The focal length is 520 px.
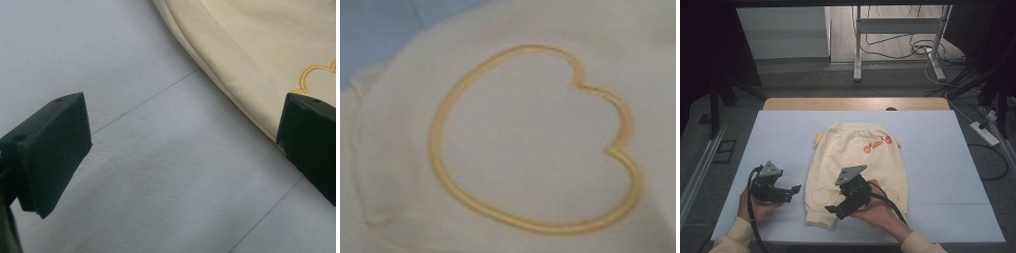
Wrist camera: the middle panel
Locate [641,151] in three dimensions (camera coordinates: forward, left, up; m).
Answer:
(0.146, -0.037, -0.007)

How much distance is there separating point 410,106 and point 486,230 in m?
0.044

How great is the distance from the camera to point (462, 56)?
161 millimetres

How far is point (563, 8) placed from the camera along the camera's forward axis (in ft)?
0.560

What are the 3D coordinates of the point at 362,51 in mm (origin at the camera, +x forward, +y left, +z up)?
(189, 53, 27)

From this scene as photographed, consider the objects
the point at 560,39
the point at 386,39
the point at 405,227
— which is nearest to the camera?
the point at 405,227

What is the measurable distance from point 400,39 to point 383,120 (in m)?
0.054

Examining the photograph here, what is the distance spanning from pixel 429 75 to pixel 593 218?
0.211ft

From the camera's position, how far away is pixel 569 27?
0.168 meters

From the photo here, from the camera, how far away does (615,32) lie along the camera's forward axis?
168 mm

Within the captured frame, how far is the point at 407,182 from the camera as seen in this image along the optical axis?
13.8cm

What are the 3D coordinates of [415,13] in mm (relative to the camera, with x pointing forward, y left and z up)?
(198, 35, 43)

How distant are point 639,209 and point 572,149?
2.4cm

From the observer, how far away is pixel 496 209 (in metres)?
0.136

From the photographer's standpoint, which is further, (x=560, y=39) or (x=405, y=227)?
(x=560, y=39)

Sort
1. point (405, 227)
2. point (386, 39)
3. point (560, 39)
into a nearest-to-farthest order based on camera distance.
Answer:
1. point (405, 227)
2. point (560, 39)
3. point (386, 39)

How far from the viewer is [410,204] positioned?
0.442 feet

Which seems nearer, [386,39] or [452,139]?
[452,139]

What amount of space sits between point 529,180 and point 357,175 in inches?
1.83

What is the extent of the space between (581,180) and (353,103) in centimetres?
8.3

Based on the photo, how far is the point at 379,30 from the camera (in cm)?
19.5

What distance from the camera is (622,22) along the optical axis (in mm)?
169
